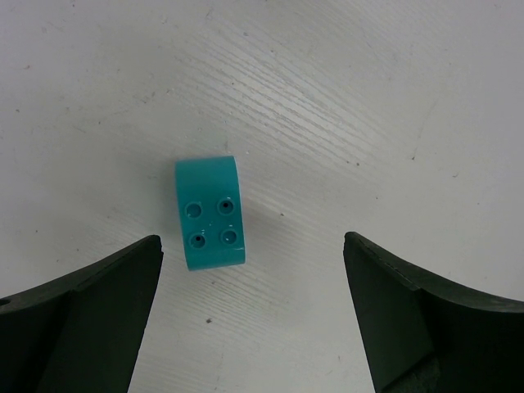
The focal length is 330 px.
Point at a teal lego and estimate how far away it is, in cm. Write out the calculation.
Pixel: (208, 190)
Edge pixels: (204, 159), (217, 267)
Size in pixels = sqrt((217 - 204)**2 + (267 - 159)**2) = 109 px
Physical size ~ 5.9 cm
Depth = focal length * physical size / size in pixels = 330 * 5.9 / 109 = 17.9 cm
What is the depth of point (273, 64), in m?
0.193
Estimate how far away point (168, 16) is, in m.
0.178
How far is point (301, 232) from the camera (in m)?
0.217
